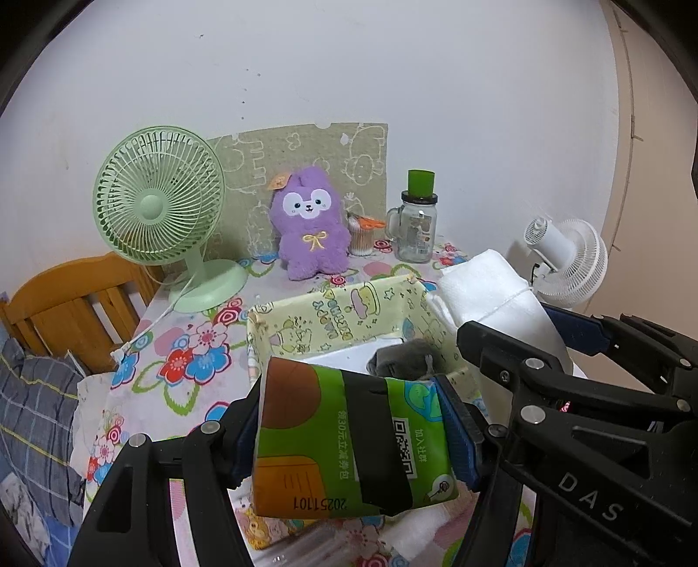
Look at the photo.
The z-distance from the camera to the point at (431, 286) is 47 centimetres.
The z-distance from the camera to the point at (293, 134) is 46 centimetres.
The z-distance from the camera to the point at (554, 387) is 6 centimetres.
The z-distance from the camera to the point at (531, 399) is 6 centimetres.
The z-distance from the camera to the point at (494, 131) is 53 centimetres.
The z-distance from the camera to the point at (316, 262) is 49 centimetres.
Between the point at (419, 467) and the point at (431, 286), the distance is 42 centimetres.
In this image, the depth of the point at (419, 467) is roughly 8 centimetres.
